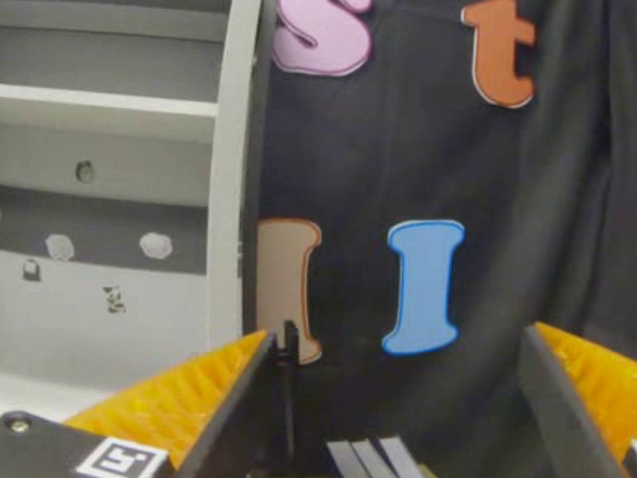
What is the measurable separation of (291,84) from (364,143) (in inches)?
7.15

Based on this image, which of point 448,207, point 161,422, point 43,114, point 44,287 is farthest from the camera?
point 448,207

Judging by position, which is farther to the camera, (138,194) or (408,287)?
(408,287)

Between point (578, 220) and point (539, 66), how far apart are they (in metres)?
0.399

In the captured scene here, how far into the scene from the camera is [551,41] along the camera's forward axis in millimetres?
919

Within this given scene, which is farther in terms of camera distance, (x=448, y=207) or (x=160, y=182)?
(x=448, y=207)

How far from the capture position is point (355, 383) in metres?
0.923

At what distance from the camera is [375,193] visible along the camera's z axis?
0.881 meters

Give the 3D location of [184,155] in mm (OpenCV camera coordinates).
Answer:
(-220, -143, 757)

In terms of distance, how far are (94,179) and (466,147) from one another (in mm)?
684

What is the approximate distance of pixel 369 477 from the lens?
0.545 meters

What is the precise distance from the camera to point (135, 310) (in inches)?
30.22

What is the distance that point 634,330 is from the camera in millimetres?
826

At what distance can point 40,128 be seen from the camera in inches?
26.04

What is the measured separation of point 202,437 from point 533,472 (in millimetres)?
1204

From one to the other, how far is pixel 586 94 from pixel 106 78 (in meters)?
0.978

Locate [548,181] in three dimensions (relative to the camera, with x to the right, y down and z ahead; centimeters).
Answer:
(47.0, -12.0, 91.3)

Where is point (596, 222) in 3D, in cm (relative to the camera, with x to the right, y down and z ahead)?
(59.2, -1.6, 92.5)

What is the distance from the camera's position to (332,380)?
91.3 cm

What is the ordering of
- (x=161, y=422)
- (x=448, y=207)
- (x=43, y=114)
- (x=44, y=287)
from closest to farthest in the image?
(x=161, y=422) → (x=43, y=114) → (x=44, y=287) → (x=448, y=207)

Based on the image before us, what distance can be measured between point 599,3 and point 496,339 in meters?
0.971

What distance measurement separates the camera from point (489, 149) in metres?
0.909

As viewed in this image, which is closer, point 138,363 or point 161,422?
point 161,422
